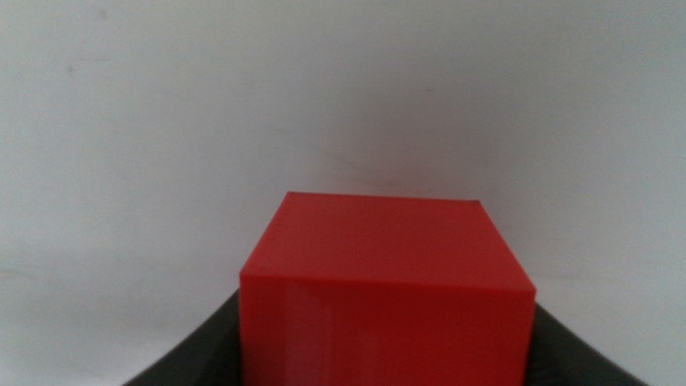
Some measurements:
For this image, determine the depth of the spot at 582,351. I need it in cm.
9cm
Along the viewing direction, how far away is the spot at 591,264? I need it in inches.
6in
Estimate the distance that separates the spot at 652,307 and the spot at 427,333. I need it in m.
0.10m
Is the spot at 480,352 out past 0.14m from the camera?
no
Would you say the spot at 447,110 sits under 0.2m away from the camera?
yes
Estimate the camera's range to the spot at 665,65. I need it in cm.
14cm
